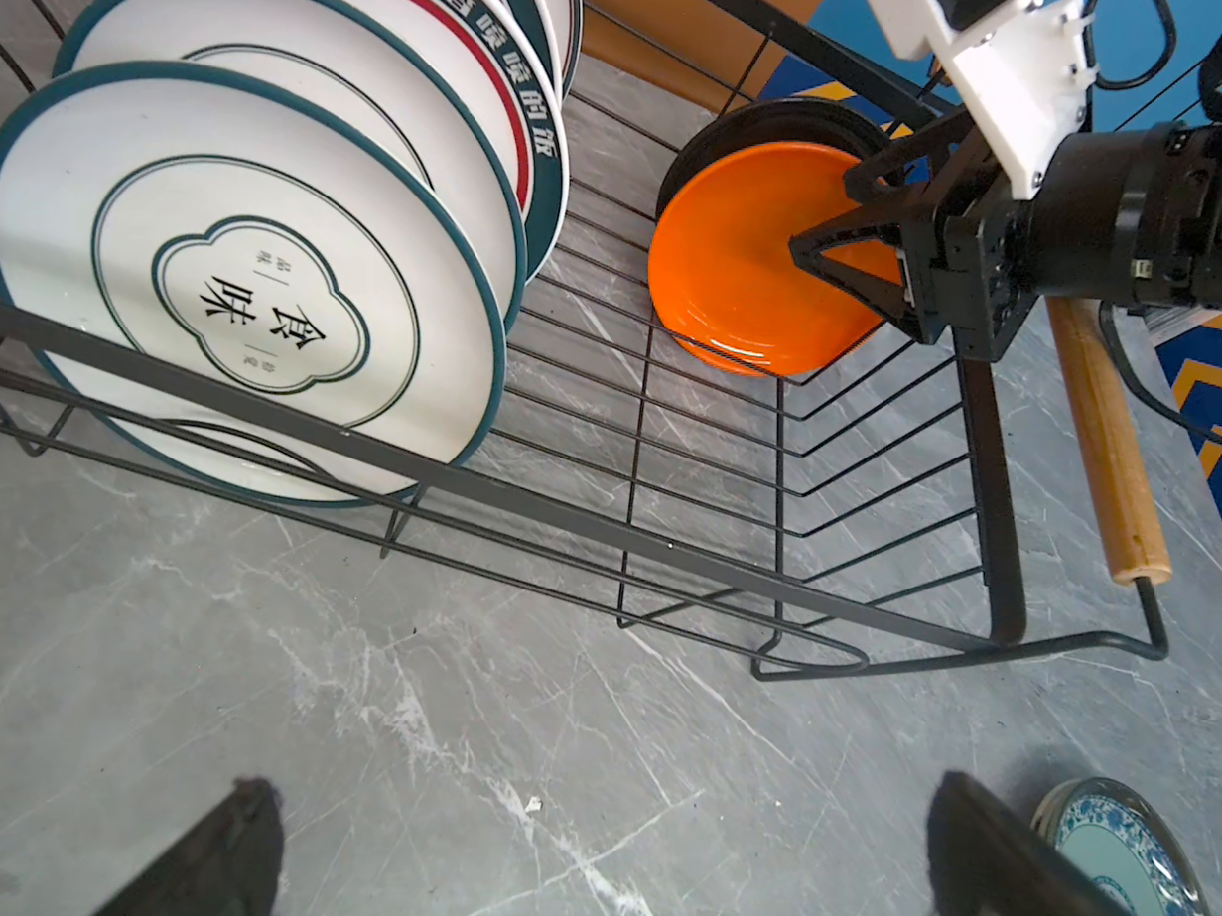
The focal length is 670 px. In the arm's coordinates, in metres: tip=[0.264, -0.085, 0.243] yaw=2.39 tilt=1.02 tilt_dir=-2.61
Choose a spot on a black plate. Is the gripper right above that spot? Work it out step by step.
Black plate: at (762, 124)
Where the gripper would land: (369, 819)
Offset right in the image ≈ 0.143 m
Offset up in the image ≈ 0.317 m
Image right, in the arm's axes = (cos(yaw), sin(yaw)) = (cos(2.39), sin(2.39)) = (-0.731, 0.683)
Image up, in the arm's axes = (-sin(yaw), cos(yaw)) = (-0.683, -0.731)
Move = offset right · image right + offset up · image up = 0.143 · (-0.731, 0.683) + 0.317 · (-0.683, -0.731) = (-0.321, -0.134) m
New position = tip + move = (0.264, -0.085) + (-0.321, -0.134) = (-0.057, -0.219) m
Length of the move = √((-0.321)² + (-0.134)²) = 0.348 m
Lined up (within 0.02 m)? 0.348 ≥ 0.02, so no
